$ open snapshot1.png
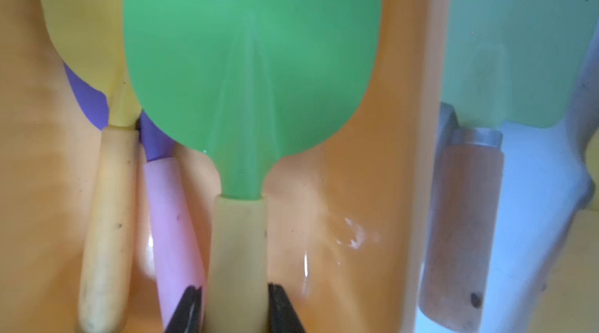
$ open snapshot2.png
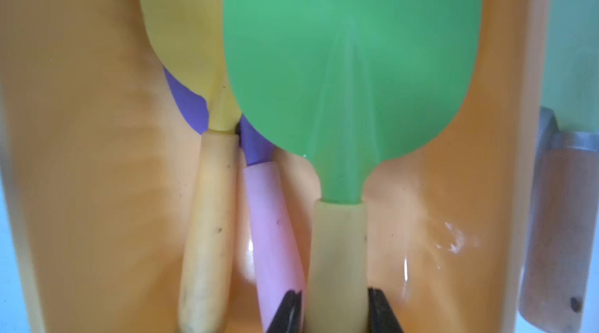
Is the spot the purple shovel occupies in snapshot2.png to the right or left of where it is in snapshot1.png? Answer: right
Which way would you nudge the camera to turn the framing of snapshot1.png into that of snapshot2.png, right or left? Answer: left
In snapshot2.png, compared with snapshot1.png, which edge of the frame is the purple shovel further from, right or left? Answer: left
